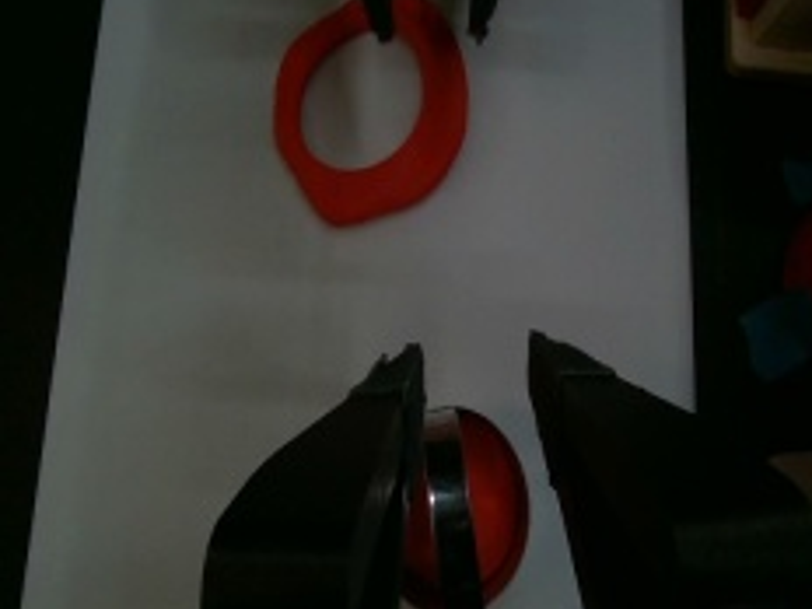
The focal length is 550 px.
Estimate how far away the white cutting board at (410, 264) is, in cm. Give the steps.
Actual size ≈ 26.9 cm
Edges: (75, 243), (686, 282)
Apparent size = √((686 − 75)² + (282 − 243)²) = 612 px
Depth = focal length × actual size / apparent size = 550 × 26.9 / 612 = 24.2 cm
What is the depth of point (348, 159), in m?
0.243
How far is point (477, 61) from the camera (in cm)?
25.2
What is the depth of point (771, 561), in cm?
7.0
